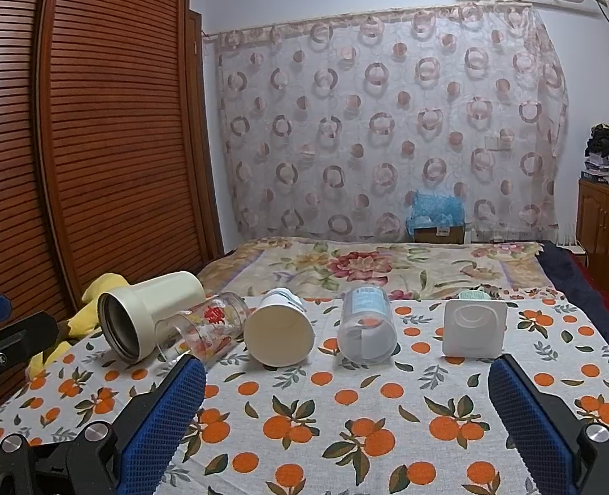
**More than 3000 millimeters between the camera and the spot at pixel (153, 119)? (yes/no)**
no

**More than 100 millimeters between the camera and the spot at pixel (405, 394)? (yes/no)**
yes

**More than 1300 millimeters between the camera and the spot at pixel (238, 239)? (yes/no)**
yes

